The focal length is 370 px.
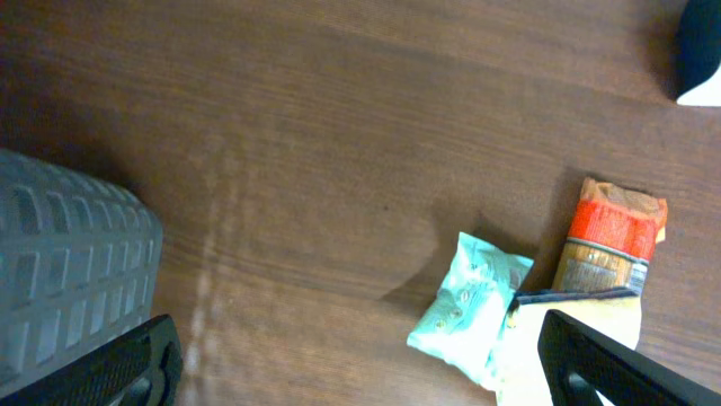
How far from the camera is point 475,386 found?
0.37 meters

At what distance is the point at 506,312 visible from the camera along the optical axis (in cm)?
34.2

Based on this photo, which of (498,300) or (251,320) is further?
(251,320)

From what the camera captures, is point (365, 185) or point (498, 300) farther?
point (365, 185)

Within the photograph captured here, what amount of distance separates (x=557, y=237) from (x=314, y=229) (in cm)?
25.7

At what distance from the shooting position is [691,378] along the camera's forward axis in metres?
0.39

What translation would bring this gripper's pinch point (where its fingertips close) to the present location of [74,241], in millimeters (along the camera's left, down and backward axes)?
(173, -11, -124)

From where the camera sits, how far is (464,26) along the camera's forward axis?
1.300ft

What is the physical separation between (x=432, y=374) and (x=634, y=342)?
185mm

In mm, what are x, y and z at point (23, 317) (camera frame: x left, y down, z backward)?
(171, 57, -183)

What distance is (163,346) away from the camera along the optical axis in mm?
87

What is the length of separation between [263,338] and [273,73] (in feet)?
0.89

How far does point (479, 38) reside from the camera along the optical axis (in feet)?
1.30

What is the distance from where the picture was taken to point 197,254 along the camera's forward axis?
36.6cm

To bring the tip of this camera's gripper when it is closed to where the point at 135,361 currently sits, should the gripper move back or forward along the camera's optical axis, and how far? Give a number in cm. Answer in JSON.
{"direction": "back", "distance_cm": 1.8}

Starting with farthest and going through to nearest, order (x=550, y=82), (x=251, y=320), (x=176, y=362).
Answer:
(x=550, y=82) > (x=251, y=320) > (x=176, y=362)

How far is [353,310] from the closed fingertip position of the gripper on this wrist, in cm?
28.6

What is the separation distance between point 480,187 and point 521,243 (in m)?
0.07

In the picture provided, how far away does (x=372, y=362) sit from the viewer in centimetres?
37.0

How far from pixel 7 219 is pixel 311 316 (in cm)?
25.3

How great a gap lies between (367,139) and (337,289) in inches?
6.20

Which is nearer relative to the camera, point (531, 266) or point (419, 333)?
point (419, 333)

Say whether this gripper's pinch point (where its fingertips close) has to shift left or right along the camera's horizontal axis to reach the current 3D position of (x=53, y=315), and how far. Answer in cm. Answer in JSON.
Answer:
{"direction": "left", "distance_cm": 17.5}

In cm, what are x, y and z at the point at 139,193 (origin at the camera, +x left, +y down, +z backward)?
(22.5, -1.1, -36.7)

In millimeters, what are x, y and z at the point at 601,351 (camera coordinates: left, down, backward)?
(-48, 29, -72)

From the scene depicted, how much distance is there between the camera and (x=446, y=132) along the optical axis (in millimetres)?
388

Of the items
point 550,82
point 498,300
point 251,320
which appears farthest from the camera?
point 550,82
